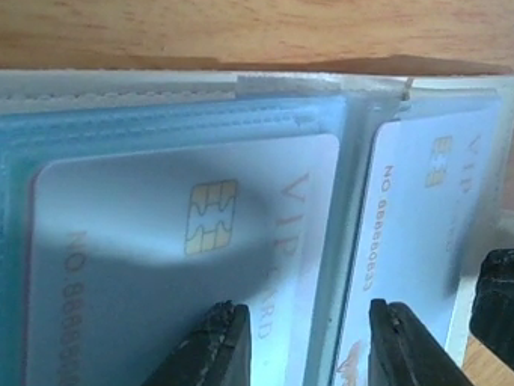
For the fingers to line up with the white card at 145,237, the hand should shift 0.9 in left.
